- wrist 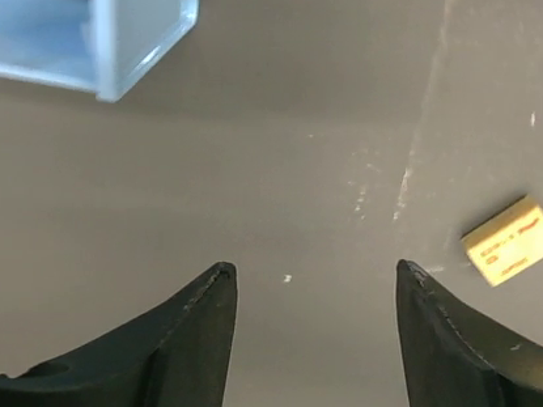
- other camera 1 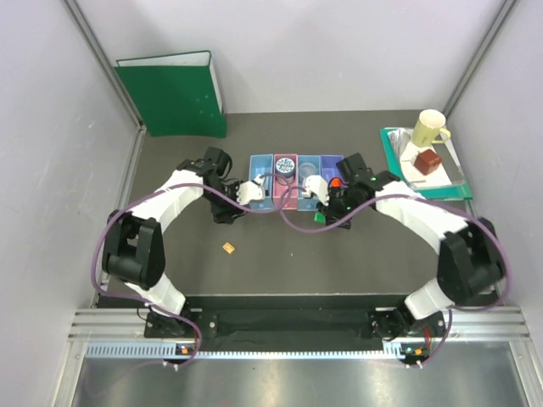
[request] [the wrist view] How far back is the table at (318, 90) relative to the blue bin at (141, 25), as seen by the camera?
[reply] 5.6 cm
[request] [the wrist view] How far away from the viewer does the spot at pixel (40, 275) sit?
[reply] 24.2 cm
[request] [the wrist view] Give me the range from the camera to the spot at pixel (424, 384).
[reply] 10.7 cm
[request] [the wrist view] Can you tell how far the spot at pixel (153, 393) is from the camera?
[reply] 8.1 cm
